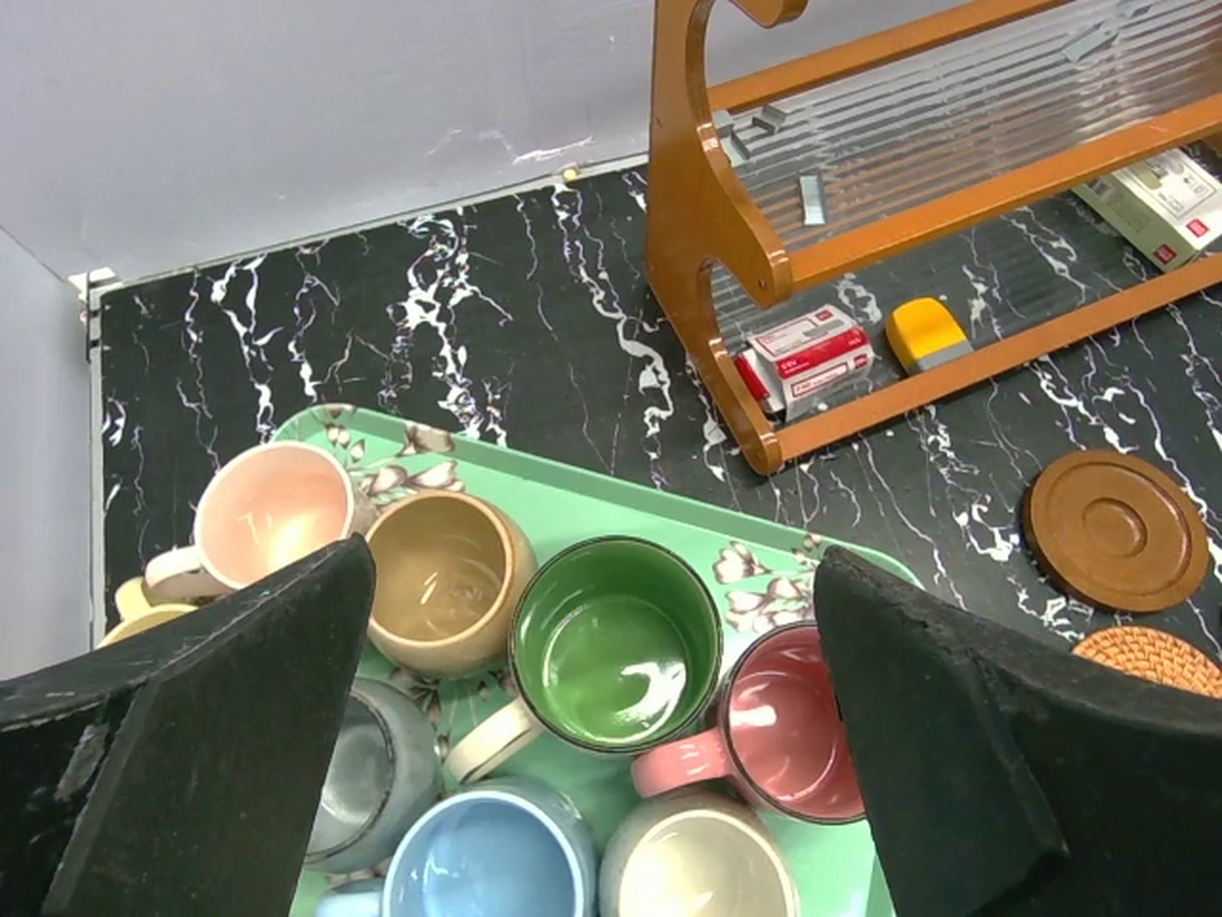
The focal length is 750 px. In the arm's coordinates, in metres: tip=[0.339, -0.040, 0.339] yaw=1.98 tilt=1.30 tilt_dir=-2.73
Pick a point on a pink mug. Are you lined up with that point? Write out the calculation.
Pink mug: at (778, 740)
Spot straight below the gripper: (597, 720)
Offset right in the image ≈ 0.087 m
Offset up in the image ≈ -0.015 m
Image right, in the arm's axes = (cos(yaw), sin(yaw)) = (cos(1.98), sin(1.98)) = (-0.398, 0.917)
Image up, in the arm's axes = (-sin(yaw), cos(yaw)) = (-0.917, -0.398)
Move = offset right × image right + offset up × image up = 0.087 × (-0.398, 0.917) + (-0.015) × (-0.917, -0.398) = (-0.021, 0.086) m
Goal = tip + move = (0.339, -0.040) + (-0.021, 0.086) = (0.318, 0.046) m
Length of the move = √((-0.021)² + 0.086²) = 0.089 m
Lined up (within 0.02 m)? 0.089 ≥ 0.02, so no
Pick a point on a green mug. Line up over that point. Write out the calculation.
Green mug: at (617, 621)
Spot straight below the gripper: (597, 720)
Offset right in the image ≈ 0.012 m
Offset up in the image ≈ 0.057 m
Image right, in the arm's axes = (cos(yaw), sin(yaw)) = (cos(1.98), sin(1.98)) = (-0.398, 0.917)
Image up, in the arm's axes = (-sin(yaw), cos(yaw)) = (-0.917, -0.398)
Move = offset right × image right + offset up × image up = 0.012 × (-0.398, 0.917) + 0.057 × (-0.917, -0.398) = (-0.057, -0.012) m
Goal = tip + move = (0.339, -0.040) + (-0.057, -0.012) = (0.282, -0.052) m
Length of the move = √((-0.057)² + (-0.012)²) = 0.058 m
Lined up before moving (within 0.02 m)? 0.058 ≥ 0.02, so no
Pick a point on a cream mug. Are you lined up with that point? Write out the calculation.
Cream mug: at (281, 501)
Spot straight below the gripper: (597, 720)
Offset right in the image ≈ -0.193 m
Offset up in the image ≈ 0.122 m
Image right, in the arm's axes = (cos(yaw), sin(yaw)) = (cos(1.98), sin(1.98)) = (-0.398, 0.917)
Image up, in the arm's axes = (-sin(yaw), cos(yaw)) = (-0.917, -0.398)
Move = offset right × image right + offset up × image up = -0.193 × (-0.398, 0.917) + 0.122 × (-0.917, -0.398) = (-0.035, -0.226) m
Goal = tip + move = (0.339, -0.040) + (-0.035, -0.226) = (0.304, -0.266) m
Length of the move = √((-0.035)² + (-0.226)²) = 0.229 m
Lined up (within 0.02 m)? 0.229 ≥ 0.02, so no
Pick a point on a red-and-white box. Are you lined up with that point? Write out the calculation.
Red-and-white box: at (791, 363)
Spot straight below the gripper: (597, 720)
Offset right in the image ≈ 0.126 m
Offset up in the image ≈ 0.223 m
Image right, in the arm's axes = (cos(yaw), sin(yaw)) = (cos(1.98), sin(1.98)) = (-0.398, 0.917)
Image up, in the arm's axes = (-sin(yaw), cos(yaw)) = (-0.917, -0.398)
Move = offset right × image right + offset up × image up = 0.126 × (-0.398, 0.917) + 0.223 × (-0.917, -0.398) = (-0.255, 0.027) m
Goal = tip + move = (0.339, -0.040) + (-0.255, 0.027) = (0.084, -0.013) m
Length of the move = √((-0.255)² + 0.027²) = 0.256 m
Lined up (within 0.02 m)? 0.256 ≥ 0.02, so no
